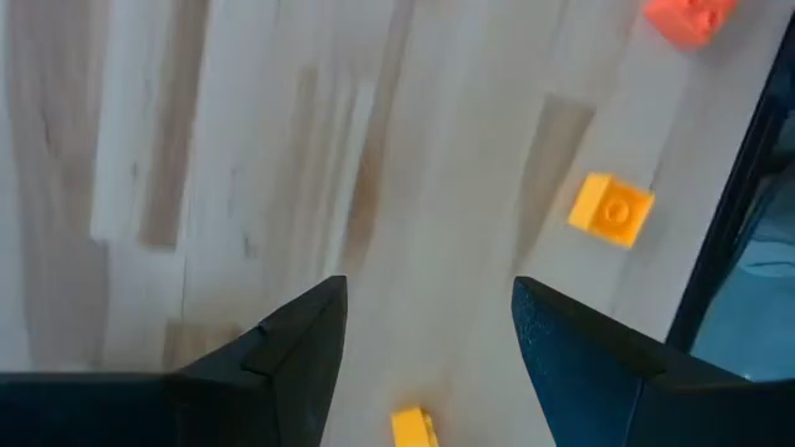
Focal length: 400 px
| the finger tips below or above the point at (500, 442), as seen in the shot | Above |
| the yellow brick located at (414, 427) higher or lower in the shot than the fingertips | Lower |
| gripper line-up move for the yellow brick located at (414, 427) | Left by 0.1 inches and down by 5.9 inches |
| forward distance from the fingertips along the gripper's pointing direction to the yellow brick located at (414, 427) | 3.9 inches |
